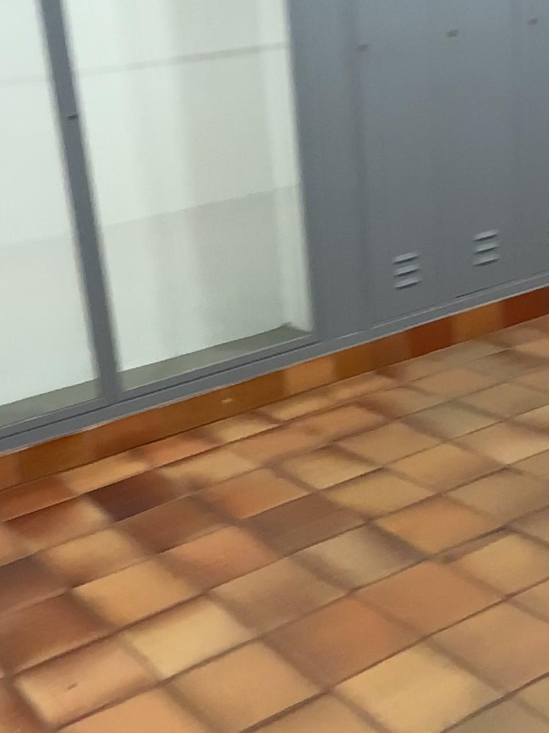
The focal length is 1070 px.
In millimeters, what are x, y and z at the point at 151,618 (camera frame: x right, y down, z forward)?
(-289, 589, 2513)

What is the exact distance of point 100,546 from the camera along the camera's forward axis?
9.38 feet

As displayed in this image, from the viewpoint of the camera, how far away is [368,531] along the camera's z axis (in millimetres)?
2803

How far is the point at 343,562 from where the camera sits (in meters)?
2.67

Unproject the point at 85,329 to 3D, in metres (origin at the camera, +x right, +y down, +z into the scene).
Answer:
(-0.64, -0.12, 3.59)

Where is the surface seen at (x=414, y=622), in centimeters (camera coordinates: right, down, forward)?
(31, 57, 239)

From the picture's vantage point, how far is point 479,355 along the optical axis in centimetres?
399

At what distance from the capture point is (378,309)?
160 inches

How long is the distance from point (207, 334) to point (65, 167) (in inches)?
32.8

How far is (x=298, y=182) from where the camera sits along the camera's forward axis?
12.1ft

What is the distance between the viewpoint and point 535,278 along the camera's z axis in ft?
14.6

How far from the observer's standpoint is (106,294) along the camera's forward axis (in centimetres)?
367

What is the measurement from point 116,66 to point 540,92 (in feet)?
5.64

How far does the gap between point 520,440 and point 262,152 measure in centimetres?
148

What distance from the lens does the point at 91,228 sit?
3.54m
